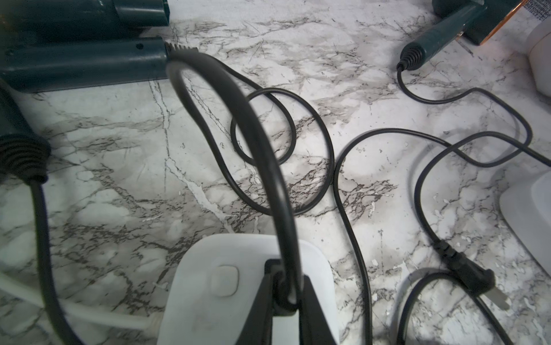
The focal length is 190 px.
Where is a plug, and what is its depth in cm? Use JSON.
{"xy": [477, 278], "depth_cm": 14.6}
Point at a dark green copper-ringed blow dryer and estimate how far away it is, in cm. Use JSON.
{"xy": [473, 19], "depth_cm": 28.0}
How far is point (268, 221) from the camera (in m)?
0.153
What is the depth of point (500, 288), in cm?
16.5
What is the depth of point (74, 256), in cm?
12.5
